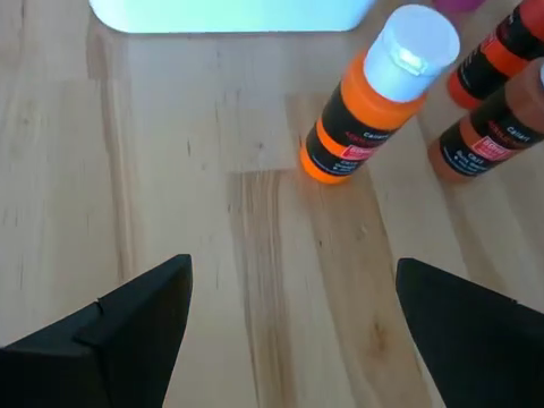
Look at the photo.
Tell me which way the cap at column 414, row 50 should move sideways to be centred in the frame. -> left
Is the gripper currently left of the bottle at column 379, row 96? (yes/no) -> yes
Quick one: down or up in the image to get the gripper clear of the cap at column 414, row 50? -> down
